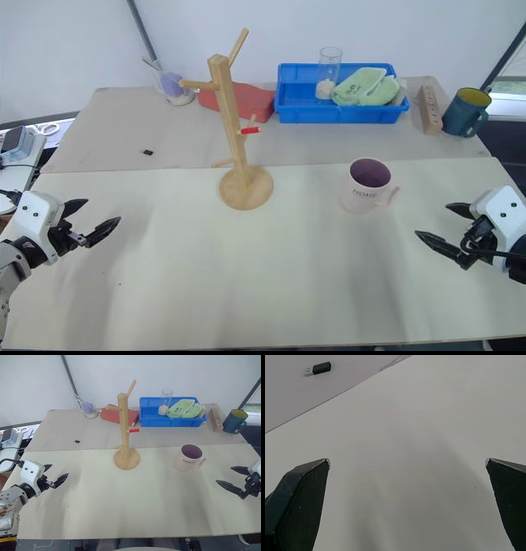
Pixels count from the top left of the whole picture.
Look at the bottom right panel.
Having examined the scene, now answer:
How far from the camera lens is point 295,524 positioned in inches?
2.62

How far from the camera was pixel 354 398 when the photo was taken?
25.4 centimetres

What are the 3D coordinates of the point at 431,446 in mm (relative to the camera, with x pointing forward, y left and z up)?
(195, -30, 5)

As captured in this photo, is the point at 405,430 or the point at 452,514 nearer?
the point at 452,514

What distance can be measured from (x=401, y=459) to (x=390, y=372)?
125 mm

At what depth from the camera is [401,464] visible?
19.2cm

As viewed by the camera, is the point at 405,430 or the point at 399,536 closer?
the point at 399,536

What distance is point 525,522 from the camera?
7.7cm

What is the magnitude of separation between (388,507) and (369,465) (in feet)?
0.136

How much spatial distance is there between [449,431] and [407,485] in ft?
0.195

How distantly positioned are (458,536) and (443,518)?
0.017 meters

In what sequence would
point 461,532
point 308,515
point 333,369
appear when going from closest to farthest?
point 308,515 → point 461,532 → point 333,369

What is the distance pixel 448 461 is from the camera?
184mm

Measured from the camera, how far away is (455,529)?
5.92 inches

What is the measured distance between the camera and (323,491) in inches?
3.70

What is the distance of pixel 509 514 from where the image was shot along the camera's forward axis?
0.287 ft

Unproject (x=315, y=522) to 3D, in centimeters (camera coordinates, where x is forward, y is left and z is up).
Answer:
(8.3, 2.9, -2.5)
